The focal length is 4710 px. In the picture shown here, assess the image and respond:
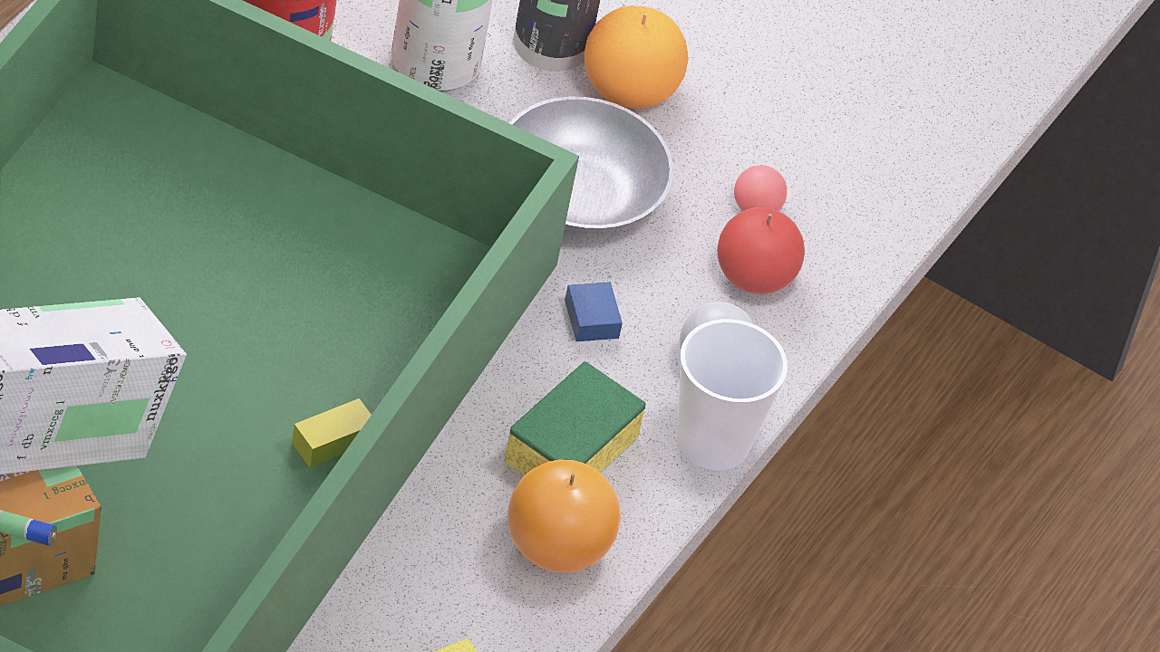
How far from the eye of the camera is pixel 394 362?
11.096ft

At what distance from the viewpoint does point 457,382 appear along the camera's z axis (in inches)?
131.16

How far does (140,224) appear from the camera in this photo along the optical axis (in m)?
3.434

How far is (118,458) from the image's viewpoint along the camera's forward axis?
3.198 m

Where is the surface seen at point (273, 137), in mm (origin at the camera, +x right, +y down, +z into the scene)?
(-228, -140, 3497)

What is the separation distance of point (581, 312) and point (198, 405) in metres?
0.292

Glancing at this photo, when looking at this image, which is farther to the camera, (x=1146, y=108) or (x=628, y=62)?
(x=1146, y=108)

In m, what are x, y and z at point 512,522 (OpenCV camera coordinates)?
(-0.047, 0.136, 3.253)

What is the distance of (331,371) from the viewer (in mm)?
3368

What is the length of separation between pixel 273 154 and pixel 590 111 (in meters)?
0.242

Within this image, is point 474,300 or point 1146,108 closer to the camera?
point 474,300

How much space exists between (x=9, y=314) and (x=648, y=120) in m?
0.639

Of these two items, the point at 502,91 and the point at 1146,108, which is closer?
the point at 502,91

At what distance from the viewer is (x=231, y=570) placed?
3.240 m

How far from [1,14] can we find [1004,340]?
1018 mm

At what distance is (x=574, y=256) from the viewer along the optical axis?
11.405 ft

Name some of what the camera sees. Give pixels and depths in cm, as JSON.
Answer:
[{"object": "bowl", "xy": [607, 159], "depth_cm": 353.8}, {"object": "block", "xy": [593, 311], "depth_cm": 342.0}]

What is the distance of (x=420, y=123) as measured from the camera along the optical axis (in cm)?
341.2
